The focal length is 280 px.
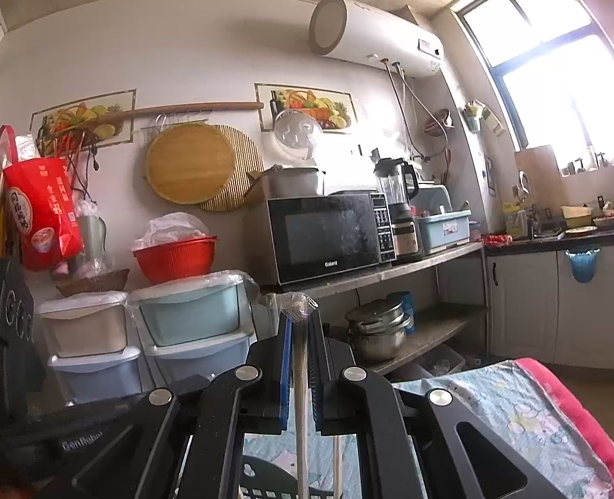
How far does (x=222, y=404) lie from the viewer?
2.46 inches

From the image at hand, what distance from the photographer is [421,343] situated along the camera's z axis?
105.0 cm

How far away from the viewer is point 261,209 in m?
0.86

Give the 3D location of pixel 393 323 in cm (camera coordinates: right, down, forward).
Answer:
(31.4, 26.6, 95.4)

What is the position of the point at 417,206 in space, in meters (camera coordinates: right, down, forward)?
(0.563, -0.218, 1.332)

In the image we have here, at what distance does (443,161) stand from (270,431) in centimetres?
189.3

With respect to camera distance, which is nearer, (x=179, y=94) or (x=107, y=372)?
(x=107, y=372)

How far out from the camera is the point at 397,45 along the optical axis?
1.24 meters

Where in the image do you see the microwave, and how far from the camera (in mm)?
(329, 234), 896 mm

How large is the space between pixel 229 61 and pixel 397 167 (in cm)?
100.3

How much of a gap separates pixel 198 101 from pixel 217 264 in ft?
2.48

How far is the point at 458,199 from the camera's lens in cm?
161.7

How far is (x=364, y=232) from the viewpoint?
3.155 ft

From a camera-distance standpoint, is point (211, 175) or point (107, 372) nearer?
point (107, 372)

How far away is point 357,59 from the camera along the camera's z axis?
1352mm

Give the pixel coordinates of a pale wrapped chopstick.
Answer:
(302,442)

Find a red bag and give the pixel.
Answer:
(41, 211)

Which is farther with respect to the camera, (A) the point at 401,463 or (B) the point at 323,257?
(B) the point at 323,257

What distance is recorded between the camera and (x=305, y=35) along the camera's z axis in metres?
1.37

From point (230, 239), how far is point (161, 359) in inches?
22.21
